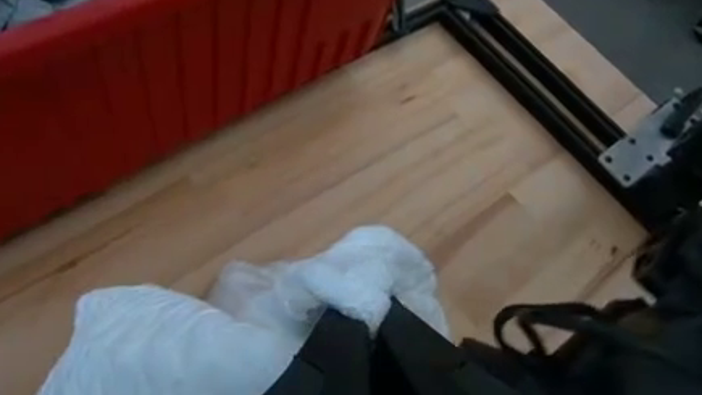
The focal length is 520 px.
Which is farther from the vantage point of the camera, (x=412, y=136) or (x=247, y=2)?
(x=412, y=136)

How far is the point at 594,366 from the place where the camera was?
32.4 centimetres

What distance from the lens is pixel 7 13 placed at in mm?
517

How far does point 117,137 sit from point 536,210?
46.7 centimetres

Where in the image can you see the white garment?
(359,276)

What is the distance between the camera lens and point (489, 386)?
0.219 feet

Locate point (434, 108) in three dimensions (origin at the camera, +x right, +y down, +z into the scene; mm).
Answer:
(106, -112, 679)

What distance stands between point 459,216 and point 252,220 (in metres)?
0.233

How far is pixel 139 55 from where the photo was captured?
1.263 ft

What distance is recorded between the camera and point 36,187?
1.387 ft

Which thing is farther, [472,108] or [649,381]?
[472,108]

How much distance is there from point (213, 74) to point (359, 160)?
0.671ft

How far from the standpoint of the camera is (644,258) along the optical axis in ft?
1.181

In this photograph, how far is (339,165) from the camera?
60.2cm

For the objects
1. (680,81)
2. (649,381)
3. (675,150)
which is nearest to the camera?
(649,381)

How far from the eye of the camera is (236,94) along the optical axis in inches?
20.42

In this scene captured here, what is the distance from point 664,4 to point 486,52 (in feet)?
8.146

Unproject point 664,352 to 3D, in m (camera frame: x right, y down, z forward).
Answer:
(0.159, 0.079, 0.266)
